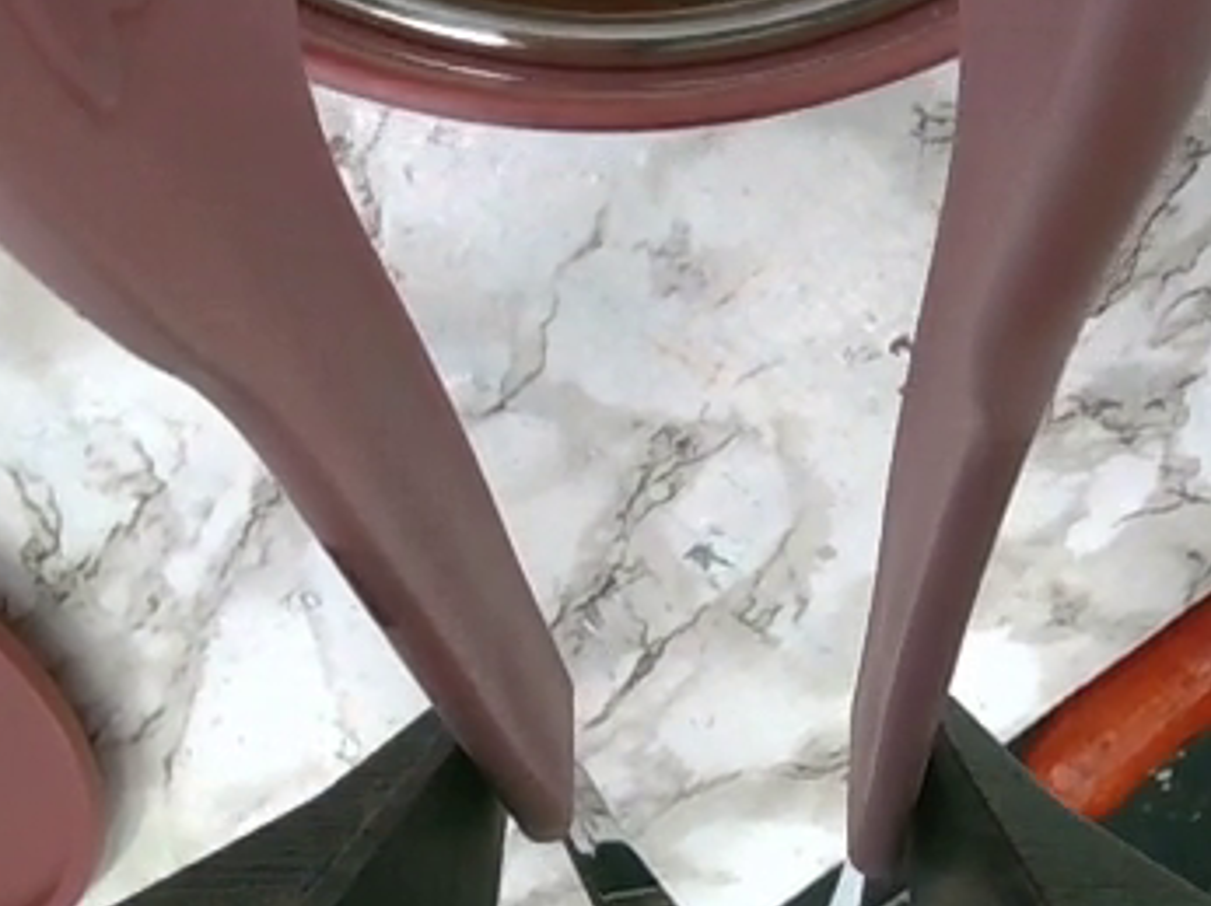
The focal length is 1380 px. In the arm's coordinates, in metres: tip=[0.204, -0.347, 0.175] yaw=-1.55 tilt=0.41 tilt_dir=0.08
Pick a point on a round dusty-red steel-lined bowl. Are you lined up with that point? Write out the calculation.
Round dusty-red steel-lined bowl: at (691, 40)
Spot straight below the gripper: (756, 301)
Offset right in the picture ≈ 0.000 m
Offset up in the picture ≈ 0.070 m
Picture right, in the arm's axes = (cos(yaw), sin(yaw)) = (cos(-1.55), sin(-1.55)) = (0.021, -1.000)
Picture up, in the arm's axes = (-sin(yaw), cos(yaw)) = (1.000, 0.021)
Move = offset right × picture right + offset up × picture up = 0.000 × (0.021, -1.000) + 0.070 × (1.000, 0.021) = (0.070, 0.001) m
Target = tip + move = (0.204, -0.347) + (0.070, 0.001) = (0.274, -0.346) m
Length of the move = √(0.070² + 0.001²) = 0.070 m
Lined up (within 0.02 m)? 0.070 ≥ 0.02, so no
